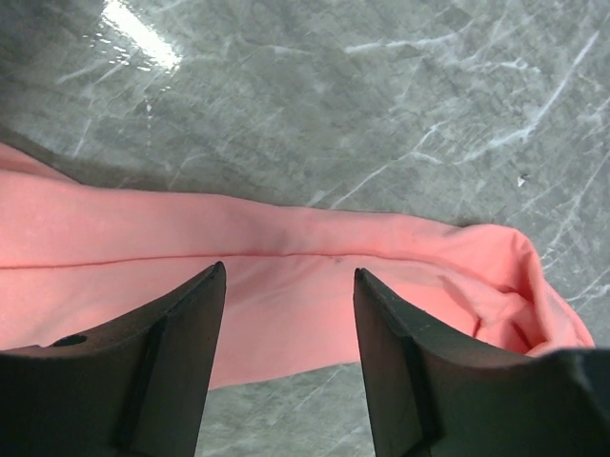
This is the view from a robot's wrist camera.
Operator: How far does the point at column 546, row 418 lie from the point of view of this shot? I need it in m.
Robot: 0.037 meters
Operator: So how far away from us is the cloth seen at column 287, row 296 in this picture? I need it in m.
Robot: 0.247 meters
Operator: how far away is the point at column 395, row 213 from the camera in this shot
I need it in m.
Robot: 0.268 meters
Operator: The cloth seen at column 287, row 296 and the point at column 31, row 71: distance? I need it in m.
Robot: 0.179 meters
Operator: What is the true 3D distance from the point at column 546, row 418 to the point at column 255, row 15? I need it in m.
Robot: 0.208 meters
